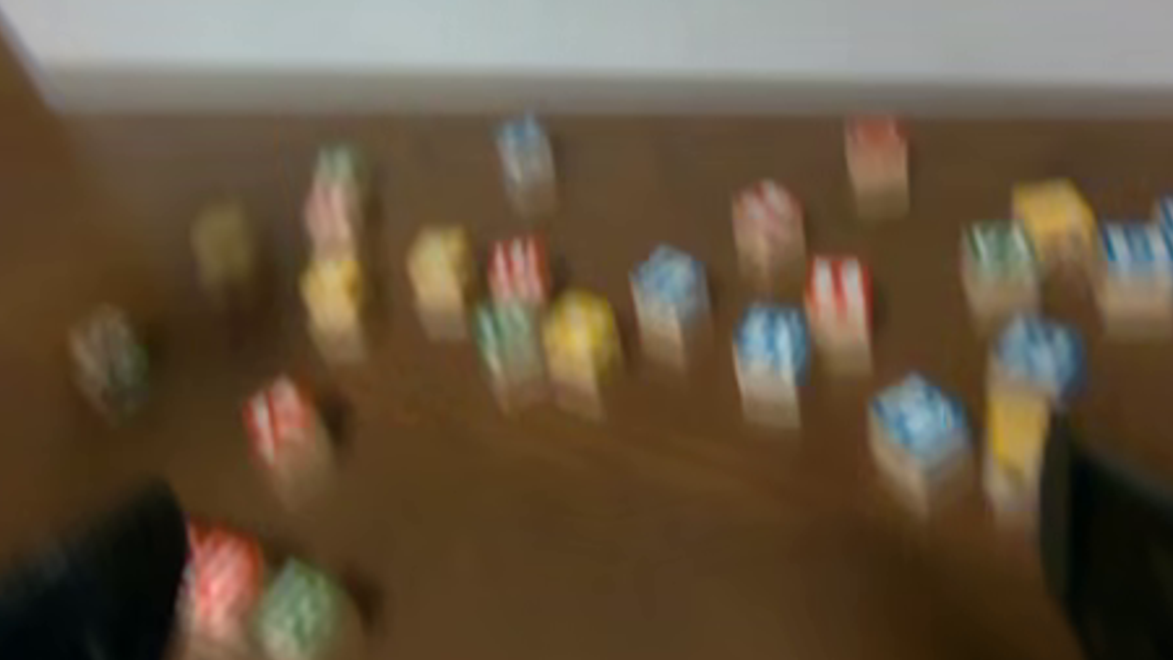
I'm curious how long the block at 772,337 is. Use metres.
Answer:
close to 0.057m
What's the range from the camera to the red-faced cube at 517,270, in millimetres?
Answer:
Looks like 485mm.
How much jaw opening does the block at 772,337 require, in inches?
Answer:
Around 1.3in, I'd say.
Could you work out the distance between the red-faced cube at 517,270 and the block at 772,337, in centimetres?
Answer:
It comes to 15.4cm.
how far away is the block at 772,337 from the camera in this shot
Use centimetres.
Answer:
Its depth is about 40.8cm.
